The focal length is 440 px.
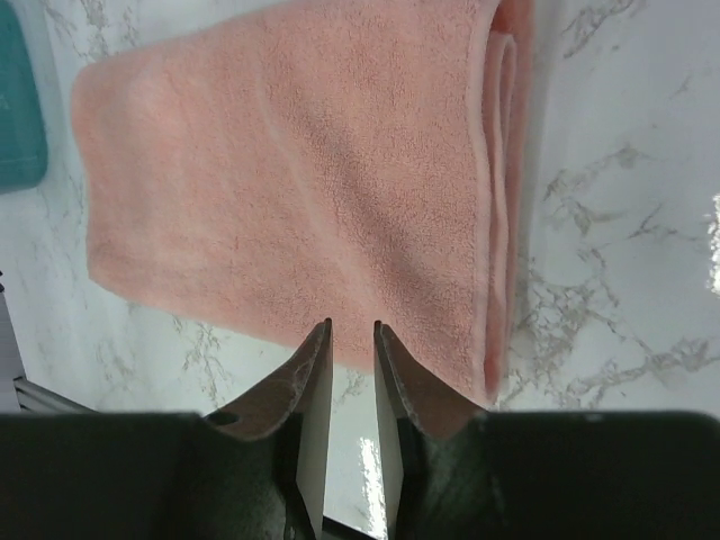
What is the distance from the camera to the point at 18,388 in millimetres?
708

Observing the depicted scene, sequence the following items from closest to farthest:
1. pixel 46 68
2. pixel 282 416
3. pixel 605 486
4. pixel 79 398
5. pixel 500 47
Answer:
pixel 605 486, pixel 282 416, pixel 500 47, pixel 46 68, pixel 79 398

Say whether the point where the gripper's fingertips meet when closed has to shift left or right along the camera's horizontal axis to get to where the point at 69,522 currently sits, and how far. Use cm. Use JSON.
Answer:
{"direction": "left", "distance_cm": 1.8}

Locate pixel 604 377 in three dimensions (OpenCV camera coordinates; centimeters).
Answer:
(11.0, 4.7, 19.5)

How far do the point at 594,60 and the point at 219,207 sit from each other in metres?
0.22

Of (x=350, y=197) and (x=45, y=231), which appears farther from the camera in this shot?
(x=45, y=231)

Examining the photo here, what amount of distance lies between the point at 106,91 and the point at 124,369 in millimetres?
290

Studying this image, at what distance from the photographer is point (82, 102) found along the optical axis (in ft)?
1.12

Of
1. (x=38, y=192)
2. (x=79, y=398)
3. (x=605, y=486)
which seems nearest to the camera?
(x=605, y=486)

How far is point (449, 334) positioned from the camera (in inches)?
7.98

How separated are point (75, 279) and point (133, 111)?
0.909 feet

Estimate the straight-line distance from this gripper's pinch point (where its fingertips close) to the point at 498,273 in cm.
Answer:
8.1

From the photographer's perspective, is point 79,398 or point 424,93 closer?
point 424,93

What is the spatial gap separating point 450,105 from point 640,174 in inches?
3.15

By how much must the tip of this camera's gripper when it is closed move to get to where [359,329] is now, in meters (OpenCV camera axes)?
(0.003, 0.011, 0.091)

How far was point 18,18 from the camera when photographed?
434mm

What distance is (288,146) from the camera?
235 millimetres

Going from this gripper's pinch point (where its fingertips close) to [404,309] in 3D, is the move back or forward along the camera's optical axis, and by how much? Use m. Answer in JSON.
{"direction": "forward", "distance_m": 0.068}

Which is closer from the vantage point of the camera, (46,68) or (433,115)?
(433,115)

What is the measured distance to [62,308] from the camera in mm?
534

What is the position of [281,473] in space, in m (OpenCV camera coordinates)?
(-0.009, 0.024, 0.051)

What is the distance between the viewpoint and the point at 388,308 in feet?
0.73

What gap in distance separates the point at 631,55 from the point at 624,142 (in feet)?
0.10

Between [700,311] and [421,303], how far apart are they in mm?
111

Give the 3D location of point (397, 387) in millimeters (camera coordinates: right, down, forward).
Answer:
(8, 24, 90)

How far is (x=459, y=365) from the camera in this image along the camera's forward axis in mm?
199

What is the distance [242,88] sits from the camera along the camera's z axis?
0.799ft
